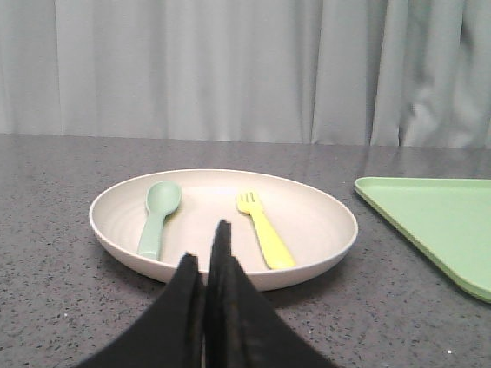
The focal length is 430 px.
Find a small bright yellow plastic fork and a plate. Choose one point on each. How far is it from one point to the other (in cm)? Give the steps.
Small bright yellow plastic fork: at (277, 256), depth ≈ 32.8 cm
Plate: at (314, 223), depth ≈ 40.1 cm
Gap across the image ≈ 4.9 cm
Depth gap = 40.1 - 32.8 = 7.3 cm
Straight-line distance = √(gap across the image² + depth gap²) = √(4.9² + 7.3²) = 8.8 cm
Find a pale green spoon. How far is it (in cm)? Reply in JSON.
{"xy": [163, 197], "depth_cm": 42.6}
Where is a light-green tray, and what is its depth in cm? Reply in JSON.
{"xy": [441, 214], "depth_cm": 45.8}
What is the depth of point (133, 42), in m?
0.708
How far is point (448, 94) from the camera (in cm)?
76.3
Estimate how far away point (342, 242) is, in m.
0.341
